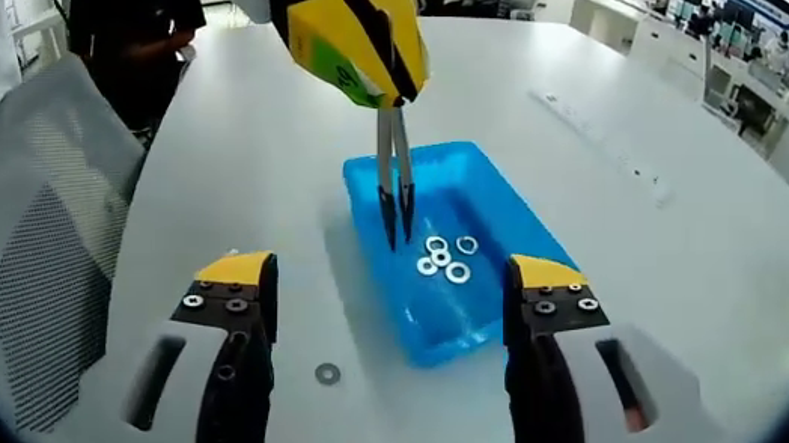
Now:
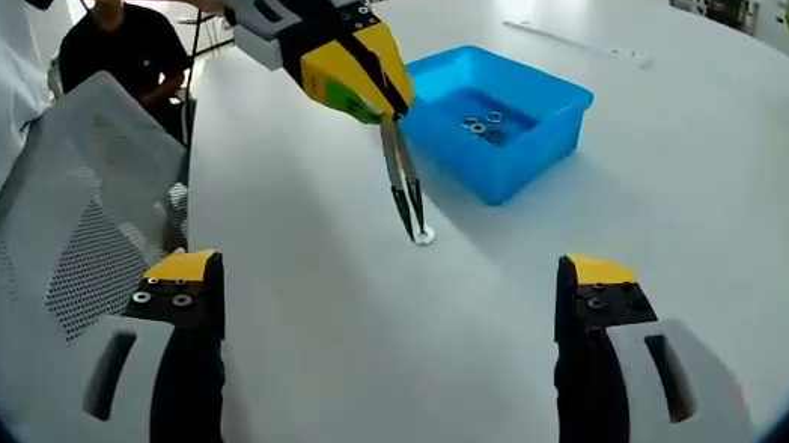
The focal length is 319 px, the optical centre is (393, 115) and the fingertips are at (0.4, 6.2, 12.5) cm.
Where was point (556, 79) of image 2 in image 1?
[540, 225]
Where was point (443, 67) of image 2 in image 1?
[436, 163]
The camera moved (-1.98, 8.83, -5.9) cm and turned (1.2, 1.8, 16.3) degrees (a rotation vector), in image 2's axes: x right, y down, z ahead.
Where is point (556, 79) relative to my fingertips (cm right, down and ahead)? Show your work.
Match in image 1: (540, 225)
Lens distortion: too large to triangulate
Depth ~ 25.2 cm
Right of the camera ~ 14.2 cm
Down from the camera ~ -3.2 cm
Offset = (right, down, depth) - fingertips = (14.2, -3.2, 25.2) - (0.4, 6.2, 12.5) = (13.8, -9.4, 12.7) cm
Would closing now pinch that exact spot? no
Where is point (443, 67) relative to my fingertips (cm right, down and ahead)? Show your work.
Match in image 1: (436, 163)
Lens distortion: small
Corrected for the turn = (436, 163) rotated by (-1.2, -1.8, -16.3) degrees = (439, 157)
Shift in y = 157 - 67 = 90 px
Pixels from centre = 157 - 115 = 42 px
Depth = (focal length * move down - pixels from centre * move ahead) / shift = (319 * 8.83 - 42 * (-5.9)) / 90 = (2816.77 - (-247.8)) / 90 = 3064.57 / 90 = 34.1 cm
Right of the camera ~ 5.4 cm
Down from the camera ~ -5.3 cm
Offset = (right, down, depth) - fingertips = (5.4, -5.3, 34.1) - (0.4, 6.2, 12.5) = (5.0, -11.5, 21.6) cm
Would closing now pinch that exact spot? no
